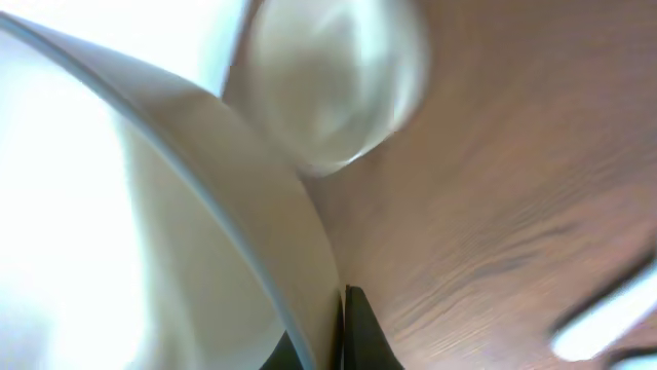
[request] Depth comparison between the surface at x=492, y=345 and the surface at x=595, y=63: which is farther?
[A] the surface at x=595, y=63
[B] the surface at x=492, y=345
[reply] B
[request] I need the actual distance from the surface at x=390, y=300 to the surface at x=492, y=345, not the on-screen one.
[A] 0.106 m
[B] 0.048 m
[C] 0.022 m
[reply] A
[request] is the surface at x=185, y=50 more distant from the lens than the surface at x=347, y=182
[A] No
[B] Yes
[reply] B
